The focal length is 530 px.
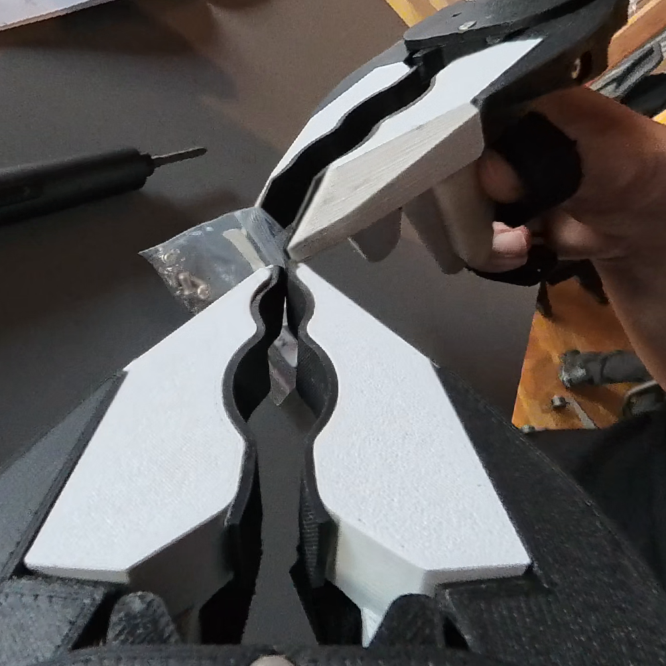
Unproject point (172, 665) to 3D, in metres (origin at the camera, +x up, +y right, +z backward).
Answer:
(-0.032, -0.016, -0.052)

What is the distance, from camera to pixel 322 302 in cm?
11.6

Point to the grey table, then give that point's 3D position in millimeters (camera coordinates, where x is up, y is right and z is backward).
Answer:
(66, 109), at (85, -103, -192)

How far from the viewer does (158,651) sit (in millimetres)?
53

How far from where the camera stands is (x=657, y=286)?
278mm

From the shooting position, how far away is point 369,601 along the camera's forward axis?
0.075 m

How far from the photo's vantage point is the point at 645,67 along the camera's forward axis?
12.171 ft

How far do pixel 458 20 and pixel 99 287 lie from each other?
164 mm

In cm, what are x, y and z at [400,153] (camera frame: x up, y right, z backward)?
(4.9, 1.7, -14.6)

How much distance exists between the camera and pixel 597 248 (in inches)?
9.84

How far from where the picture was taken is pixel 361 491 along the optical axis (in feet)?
0.247

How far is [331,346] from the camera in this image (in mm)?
102
